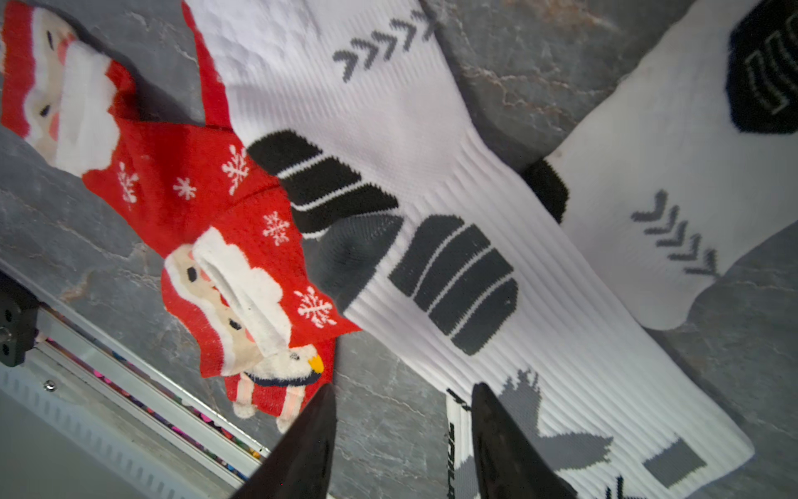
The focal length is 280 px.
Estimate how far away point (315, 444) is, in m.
0.075
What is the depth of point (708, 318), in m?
0.127
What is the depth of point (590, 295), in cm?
12.8
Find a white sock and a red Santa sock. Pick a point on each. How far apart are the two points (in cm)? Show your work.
White sock: pixel (405, 198), depth ~ 11.4 cm
Red Santa sock: pixel (178, 177), depth ~ 15.3 cm
Gap across the image ~ 12.5 cm
Depth gap = 15.3 - 11.4 = 3.9 cm
Total distance = sqrt(gap across the image**2 + depth gap**2) = sqrt(12.5**2 + 3.9**2) = 13.1 cm
